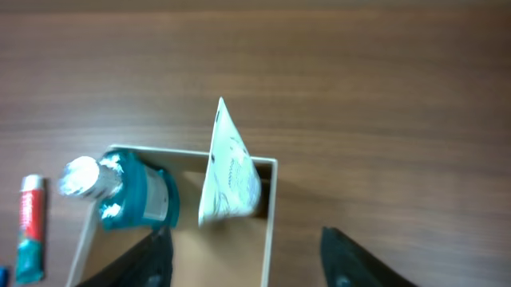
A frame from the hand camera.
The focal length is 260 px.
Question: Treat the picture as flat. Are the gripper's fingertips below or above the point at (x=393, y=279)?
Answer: In the picture, the gripper's fingertips are above the point at (x=393, y=279).

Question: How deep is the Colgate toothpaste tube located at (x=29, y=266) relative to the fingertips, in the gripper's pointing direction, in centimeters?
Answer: The Colgate toothpaste tube located at (x=29, y=266) is 16.6 cm ahead.

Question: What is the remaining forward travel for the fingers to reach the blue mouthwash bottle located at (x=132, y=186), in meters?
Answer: Roughly 0.130 m ahead of the tips.

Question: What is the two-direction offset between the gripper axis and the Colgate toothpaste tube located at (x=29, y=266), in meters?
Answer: To line the gripper up with the Colgate toothpaste tube located at (x=29, y=266) in its own frame, it should move 0.296 m to the left and 0.218 m down.

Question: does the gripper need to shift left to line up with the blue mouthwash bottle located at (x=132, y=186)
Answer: Yes.

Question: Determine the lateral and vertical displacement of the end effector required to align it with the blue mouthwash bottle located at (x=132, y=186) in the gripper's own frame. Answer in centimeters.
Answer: Aligning the claw with the blue mouthwash bottle located at (x=132, y=186) in the tool frame takes 11.4 cm to the left and 6.7 cm down.

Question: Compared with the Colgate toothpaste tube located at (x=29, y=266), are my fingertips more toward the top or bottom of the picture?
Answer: The fingertips are nearer the top of the picture than the Colgate toothpaste tube located at (x=29, y=266).

